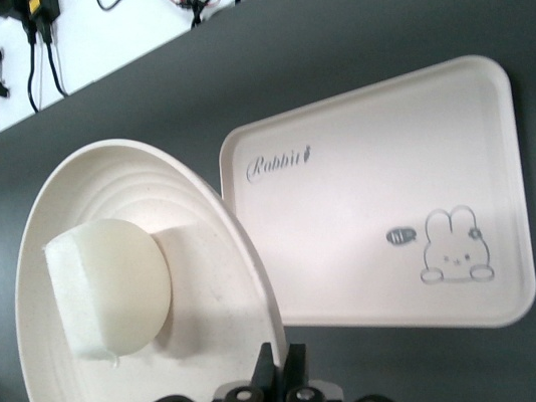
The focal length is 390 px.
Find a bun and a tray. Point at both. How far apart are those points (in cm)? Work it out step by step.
Bun: at (107, 284), depth: about 16.4 cm
Tray: at (378, 194), depth: about 35.8 cm
Difference across the image: about 16.4 cm
Depth difference = 35.8 - 16.4 = 19.4 cm
Distance = sqrt(difference across the image^2 + depth difference^2) = sqrt(16.4^2 + 19.4^2) = 25.4 cm
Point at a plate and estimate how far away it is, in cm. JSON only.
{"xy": [58, 395], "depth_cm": 22.8}
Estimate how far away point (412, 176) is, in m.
0.344
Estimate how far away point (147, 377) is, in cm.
21.0
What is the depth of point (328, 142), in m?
0.385
